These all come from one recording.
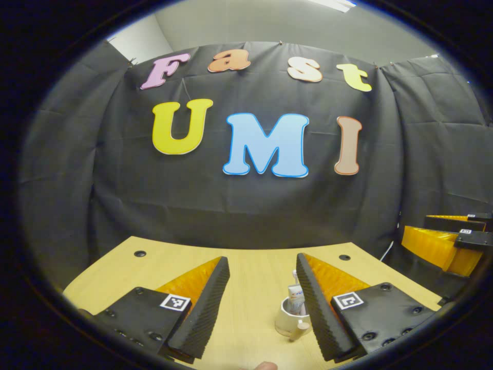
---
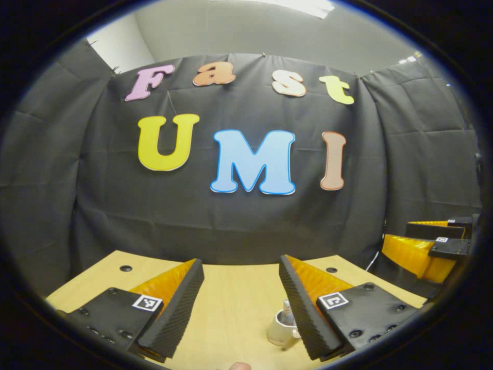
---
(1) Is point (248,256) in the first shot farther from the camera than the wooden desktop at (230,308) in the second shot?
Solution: Yes.
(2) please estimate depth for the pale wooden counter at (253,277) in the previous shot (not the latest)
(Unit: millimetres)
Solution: Roughly 496 millimetres.
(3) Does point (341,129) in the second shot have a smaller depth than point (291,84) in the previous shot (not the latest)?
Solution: No.
